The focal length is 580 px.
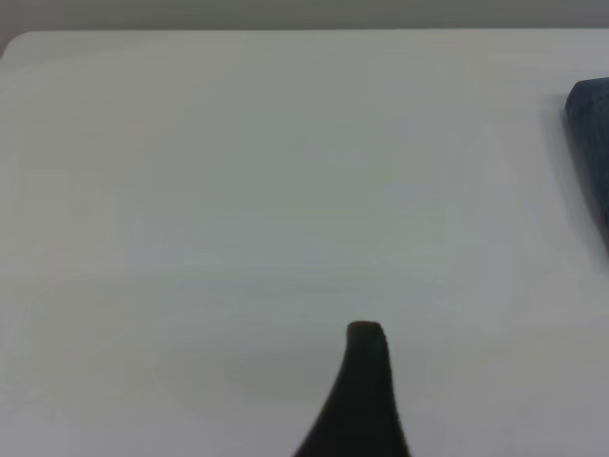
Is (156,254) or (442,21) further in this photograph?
(442,21)

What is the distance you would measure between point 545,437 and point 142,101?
505 mm

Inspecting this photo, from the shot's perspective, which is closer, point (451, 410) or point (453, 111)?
point (451, 410)

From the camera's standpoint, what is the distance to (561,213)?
1.813 ft

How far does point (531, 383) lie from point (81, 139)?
0.482 m

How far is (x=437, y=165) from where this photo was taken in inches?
23.10

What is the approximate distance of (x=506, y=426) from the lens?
443 millimetres

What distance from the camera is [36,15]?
27.47 inches

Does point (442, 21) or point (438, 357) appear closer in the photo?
point (438, 357)

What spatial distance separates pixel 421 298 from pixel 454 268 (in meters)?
0.045

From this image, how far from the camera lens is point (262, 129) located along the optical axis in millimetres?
614

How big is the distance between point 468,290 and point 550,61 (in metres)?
0.330

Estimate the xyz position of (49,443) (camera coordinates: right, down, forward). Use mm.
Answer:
(-188, 149, 422)

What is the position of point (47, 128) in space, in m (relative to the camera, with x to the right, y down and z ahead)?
(-0.274, -0.111, 0.611)

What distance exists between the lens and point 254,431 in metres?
0.433

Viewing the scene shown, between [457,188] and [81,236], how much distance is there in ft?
1.165

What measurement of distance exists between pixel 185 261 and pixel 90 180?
138 mm

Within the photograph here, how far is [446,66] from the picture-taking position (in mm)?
674

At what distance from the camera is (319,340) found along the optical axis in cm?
47.9

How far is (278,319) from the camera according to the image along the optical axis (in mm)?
488

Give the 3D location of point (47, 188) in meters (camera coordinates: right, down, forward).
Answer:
(-0.252, -0.044, 0.562)
